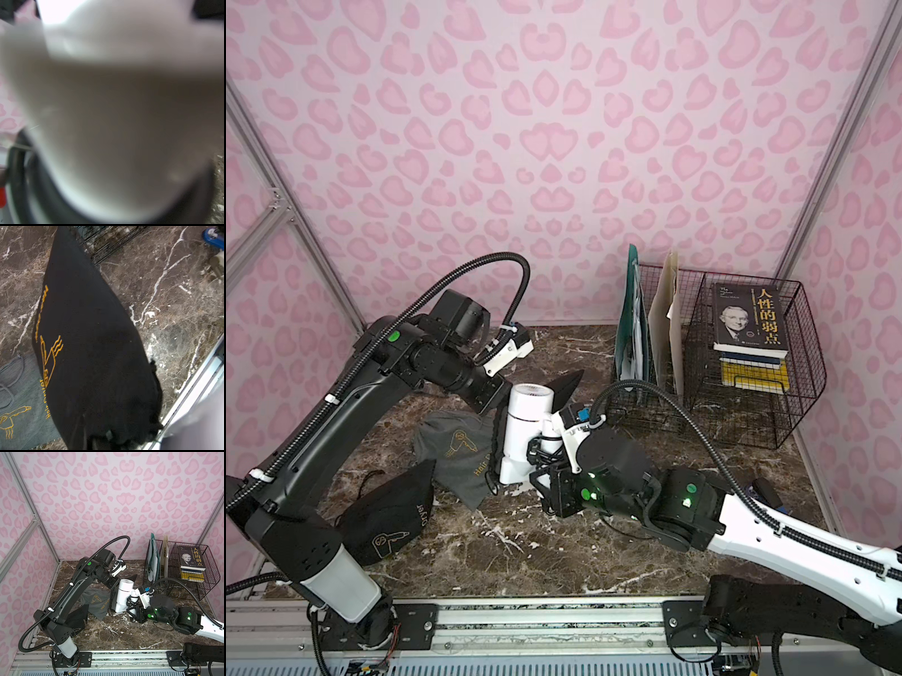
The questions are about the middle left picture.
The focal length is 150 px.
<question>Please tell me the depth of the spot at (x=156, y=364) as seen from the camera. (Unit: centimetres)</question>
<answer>41.5 cm</answer>
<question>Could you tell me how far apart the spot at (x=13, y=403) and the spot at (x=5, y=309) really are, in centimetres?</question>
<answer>19.3 cm</answer>
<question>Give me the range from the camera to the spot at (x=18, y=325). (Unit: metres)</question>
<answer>0.320 m</answer>
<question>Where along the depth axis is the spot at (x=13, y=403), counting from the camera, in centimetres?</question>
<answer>24.2 cm</answer>
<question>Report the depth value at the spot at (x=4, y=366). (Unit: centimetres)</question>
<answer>26.3 cm</answer>
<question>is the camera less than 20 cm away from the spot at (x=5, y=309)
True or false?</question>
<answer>false</answer>
